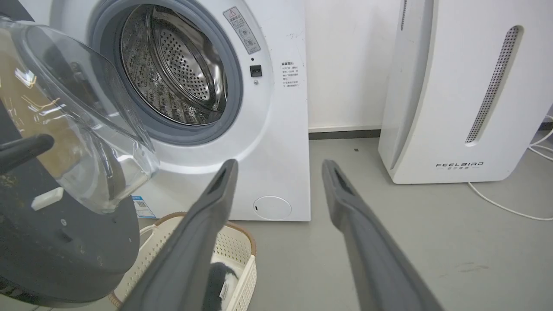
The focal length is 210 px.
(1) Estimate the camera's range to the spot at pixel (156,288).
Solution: ~0.054 m
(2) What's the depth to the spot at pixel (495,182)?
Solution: ~0.704 m
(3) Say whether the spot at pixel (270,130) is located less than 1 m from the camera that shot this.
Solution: yes
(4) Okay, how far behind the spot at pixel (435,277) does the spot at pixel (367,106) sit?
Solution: ~0.435 m
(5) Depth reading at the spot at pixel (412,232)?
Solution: ~0.615 m
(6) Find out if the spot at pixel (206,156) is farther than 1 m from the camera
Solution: no
